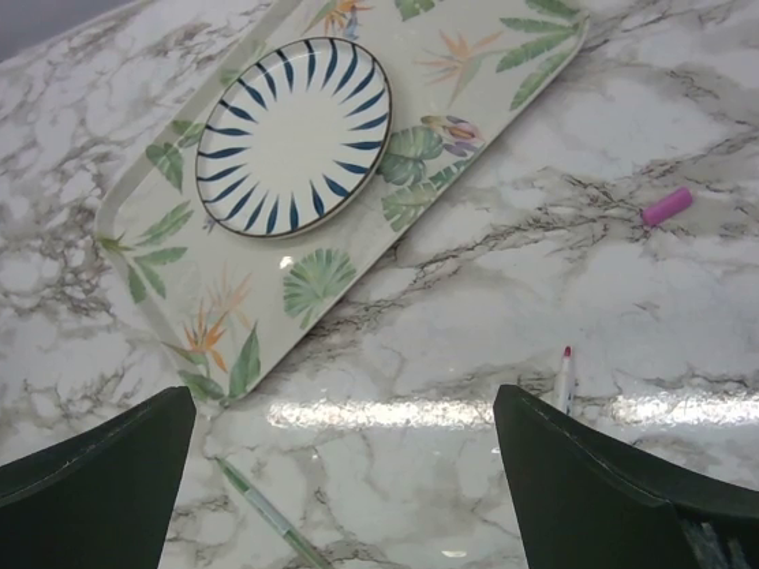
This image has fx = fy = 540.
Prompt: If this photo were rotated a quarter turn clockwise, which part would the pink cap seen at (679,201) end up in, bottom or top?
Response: bottom

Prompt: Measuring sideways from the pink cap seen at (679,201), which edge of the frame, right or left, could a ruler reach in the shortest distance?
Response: right

